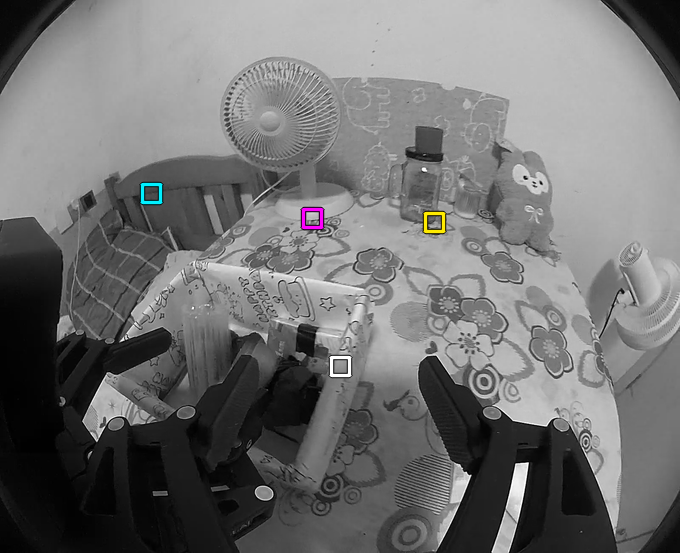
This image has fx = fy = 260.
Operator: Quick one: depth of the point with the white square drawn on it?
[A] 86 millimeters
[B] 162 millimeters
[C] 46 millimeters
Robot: B
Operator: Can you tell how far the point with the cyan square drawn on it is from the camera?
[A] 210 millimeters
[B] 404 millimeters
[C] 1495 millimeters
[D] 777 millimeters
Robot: D
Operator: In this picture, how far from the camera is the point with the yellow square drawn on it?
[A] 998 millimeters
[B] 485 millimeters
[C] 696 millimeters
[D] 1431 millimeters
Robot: B
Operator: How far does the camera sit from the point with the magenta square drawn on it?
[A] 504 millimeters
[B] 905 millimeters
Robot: A
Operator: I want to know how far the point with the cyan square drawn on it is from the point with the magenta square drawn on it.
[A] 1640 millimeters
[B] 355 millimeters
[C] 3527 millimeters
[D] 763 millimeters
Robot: D
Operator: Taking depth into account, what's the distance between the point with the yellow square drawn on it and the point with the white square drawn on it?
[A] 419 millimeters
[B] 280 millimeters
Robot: A
